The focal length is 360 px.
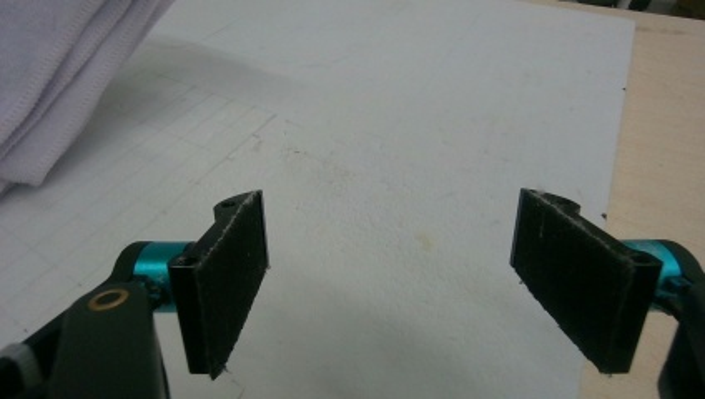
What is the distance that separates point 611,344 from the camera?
6.8 centimetres

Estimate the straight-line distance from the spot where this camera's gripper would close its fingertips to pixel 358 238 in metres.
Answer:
0.061

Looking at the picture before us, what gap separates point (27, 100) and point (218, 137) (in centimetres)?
9.3

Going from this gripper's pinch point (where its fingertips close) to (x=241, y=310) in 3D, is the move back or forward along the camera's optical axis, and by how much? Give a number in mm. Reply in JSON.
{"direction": "back", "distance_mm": 30}

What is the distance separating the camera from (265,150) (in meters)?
0.218

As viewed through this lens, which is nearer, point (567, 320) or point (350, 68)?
point (567, 320)

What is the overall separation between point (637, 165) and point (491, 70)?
11.4 cm

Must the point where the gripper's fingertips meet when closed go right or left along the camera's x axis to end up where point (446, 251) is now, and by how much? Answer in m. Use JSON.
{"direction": "right", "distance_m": 0.034}

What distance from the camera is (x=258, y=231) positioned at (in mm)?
97

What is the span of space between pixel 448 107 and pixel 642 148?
12.5cm

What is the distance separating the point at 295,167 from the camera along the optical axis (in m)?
0.207

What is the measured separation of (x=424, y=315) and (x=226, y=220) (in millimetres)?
96

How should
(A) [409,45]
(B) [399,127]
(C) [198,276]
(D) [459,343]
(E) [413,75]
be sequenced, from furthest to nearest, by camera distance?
(A) [409,45]
(E) [413,75]
(B) [399,127]
(D) [459,343]
(C) [198,276]

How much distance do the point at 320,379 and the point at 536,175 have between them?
15.1cm

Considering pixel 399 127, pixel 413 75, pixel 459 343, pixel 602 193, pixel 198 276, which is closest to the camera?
pixel 198 276

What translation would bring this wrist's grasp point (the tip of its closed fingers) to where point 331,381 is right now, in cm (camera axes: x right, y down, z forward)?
(-1.6, 6.0, 1.9)

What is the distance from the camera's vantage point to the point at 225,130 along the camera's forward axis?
0.233 metres

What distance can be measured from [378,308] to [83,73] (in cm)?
20.1

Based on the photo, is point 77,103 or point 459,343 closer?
point 459,343

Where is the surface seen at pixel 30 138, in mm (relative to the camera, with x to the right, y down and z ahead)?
(-176, -33, 197)

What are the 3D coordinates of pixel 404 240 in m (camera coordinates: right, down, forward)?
(0.025, 0.019, 0.170)

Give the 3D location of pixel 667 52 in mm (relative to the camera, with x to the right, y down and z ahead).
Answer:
(272, -126, 310)

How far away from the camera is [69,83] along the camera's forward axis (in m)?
0.196

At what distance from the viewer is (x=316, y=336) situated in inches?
5.58

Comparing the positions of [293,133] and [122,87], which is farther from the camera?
[122,87]

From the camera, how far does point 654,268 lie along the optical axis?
63 millimetres

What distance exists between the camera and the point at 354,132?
22.6 cm
